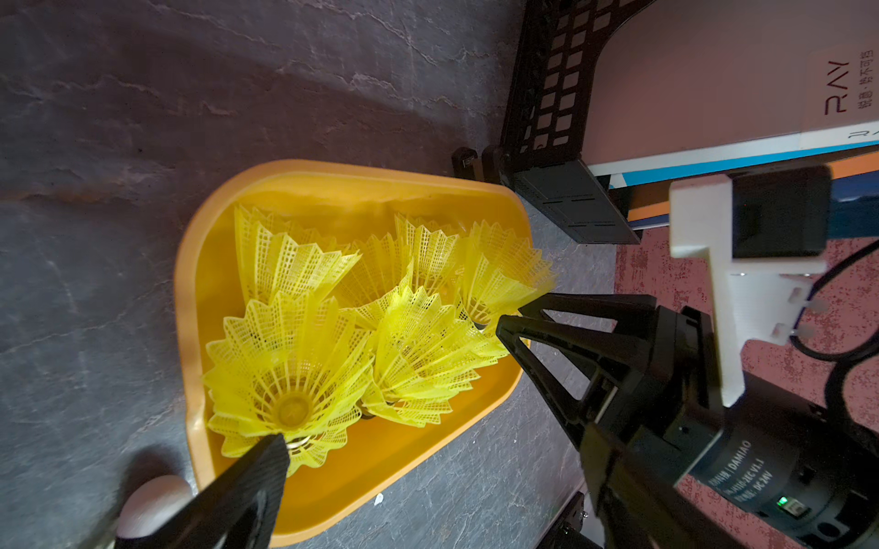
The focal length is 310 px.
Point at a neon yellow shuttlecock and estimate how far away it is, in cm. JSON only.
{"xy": [288, 378], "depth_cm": 13.6}
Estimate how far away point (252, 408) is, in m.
0.122
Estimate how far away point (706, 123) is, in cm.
23.7
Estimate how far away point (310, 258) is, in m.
0.143
